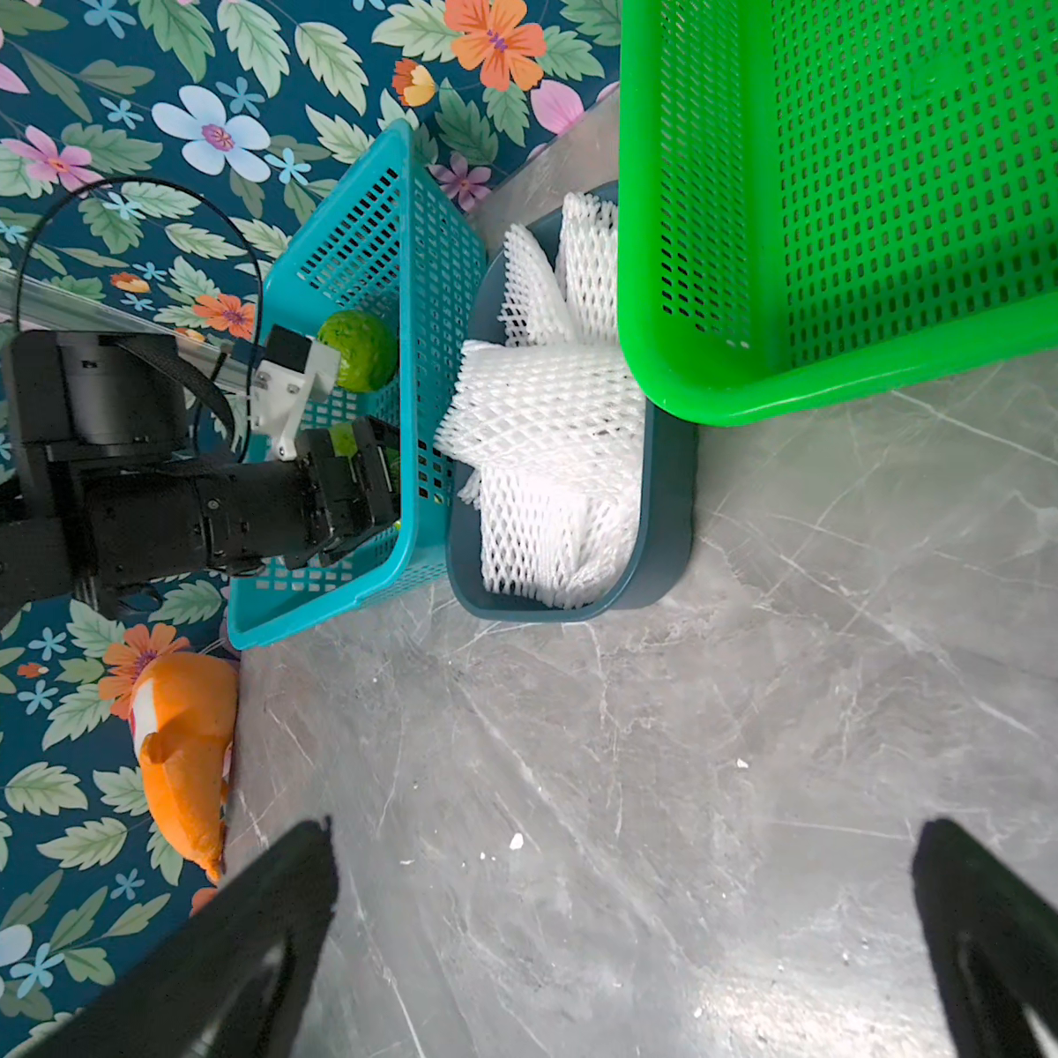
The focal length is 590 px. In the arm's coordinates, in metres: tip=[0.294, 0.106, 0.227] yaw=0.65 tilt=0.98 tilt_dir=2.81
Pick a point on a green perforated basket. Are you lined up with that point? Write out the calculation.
Green perforated basket: pixel (925, 189)
Spot straight below the gripper: (938, 767)
Error right in the picture: about 0.035 m (as if seen from straight overhead; perspective puts the point's pixel left of the landing spot)
Error up in the picture: about 0.257 m
Picture right, in the arm's axes = (cos(yaw), sin(yaw)) = (cos(0.65), sin(0.65)) = (0.796, 0.605)
Picture up, in the arm's axes = (-sin(yaw), cos(yaw)) = (-0.605, 0.796)
Move = error right * picture right + error up * picture up = 0.035 * (0.796, 0.605) + 0.257 * (-0.605, 0.796) = (-0.128, 0.226) m
New position = tip + move = (0.294, 0.106) + (-0.128, 0.226) = (0.166, 0.332) m
Distance to move = sqrt((-0.128)^2 + 0.226^2) = 0.260 m
Lined up (within 0.02 m)? 0.260 >= 0.02, so no
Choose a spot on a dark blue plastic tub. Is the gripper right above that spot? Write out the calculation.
Dark blue plastic tub: pixel (654, 570)
Spot straight below the gripper: (938, 767)
Error right in the picture: about -0.117 m
Error up in the picture: about 0.090 m
Picture right, in the arm's axes = (cos(yaw), sin(yaw)) = (cos(0.65), sin(0.65)) = (0.796, 0.605)
Picture up, in the arm's axes = (-sin(yaw), cos(yaw)) = (-0.605, 0.796)
Move = error right * picture right + error up * picture up = -0.117 * (0.796, 0.605) + 0.090 * (-0.605, 0.796) = (-0.148, 0.001) m
New position = tip + move = (0.294, 0.106) + (-0.148, 0.001) = (0.146, 0.107) m
Distance to move = sqrt((-0.148)^2 + 0.001^2) = 0.148 m
Lined up (within 0.02 m)? 0.148 >= 0.02, so no
